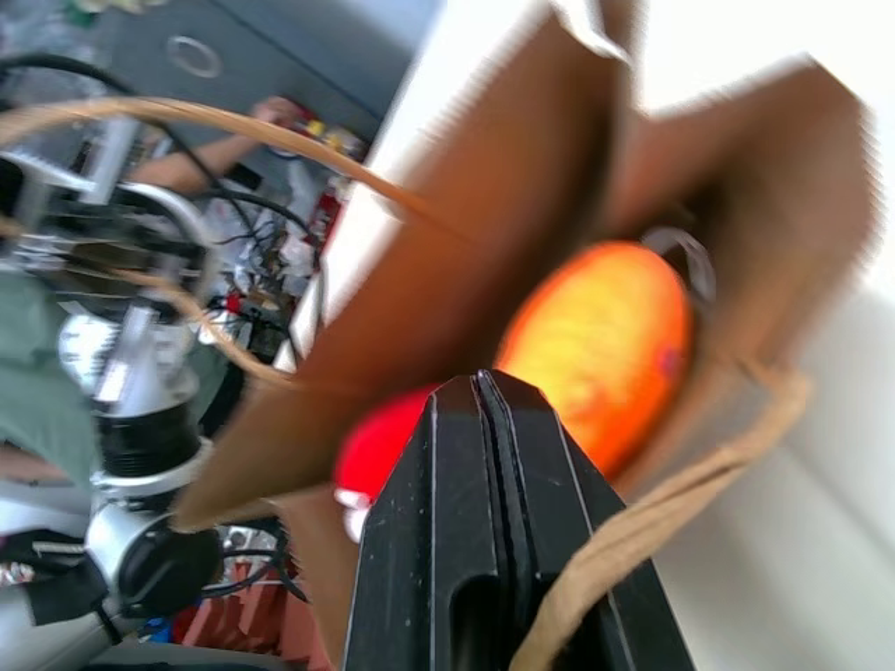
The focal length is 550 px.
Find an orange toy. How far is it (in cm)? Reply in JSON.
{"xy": [597, 338], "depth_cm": 15.5}
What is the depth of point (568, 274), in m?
0.178
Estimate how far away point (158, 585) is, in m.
0.316
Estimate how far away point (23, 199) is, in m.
0.206
